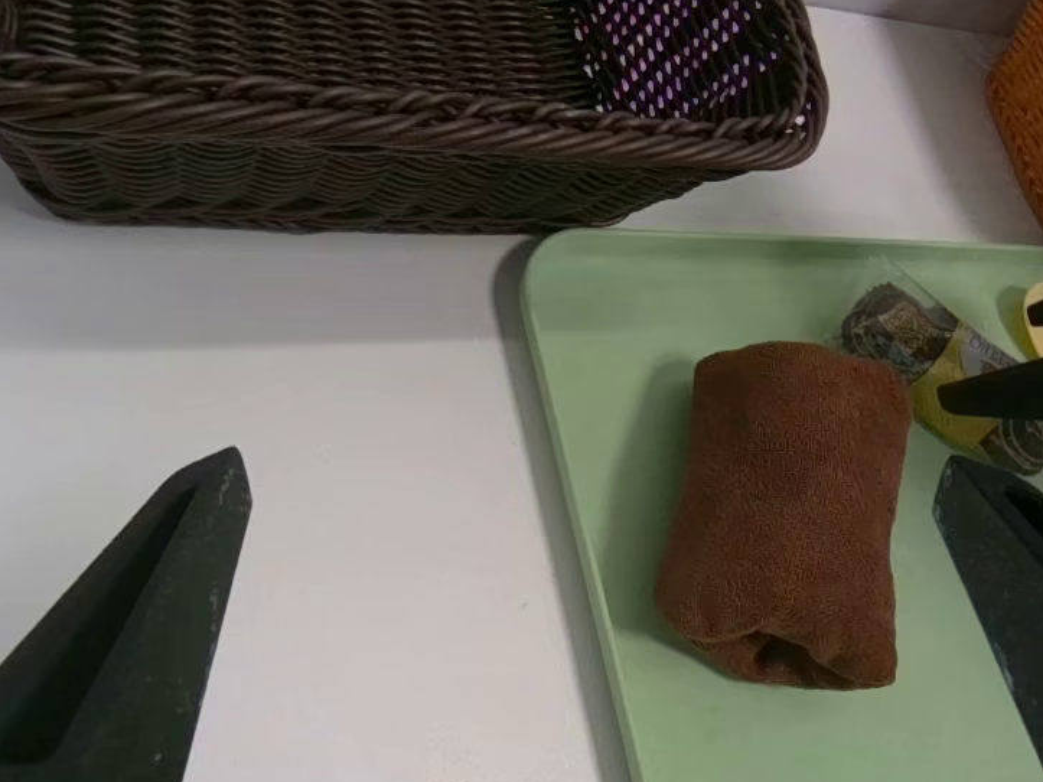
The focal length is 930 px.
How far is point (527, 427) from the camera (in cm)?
35.3
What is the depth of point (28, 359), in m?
0.299
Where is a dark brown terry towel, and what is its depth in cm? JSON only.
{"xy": [778, 586], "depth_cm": 29.7}
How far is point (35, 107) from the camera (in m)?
0.227
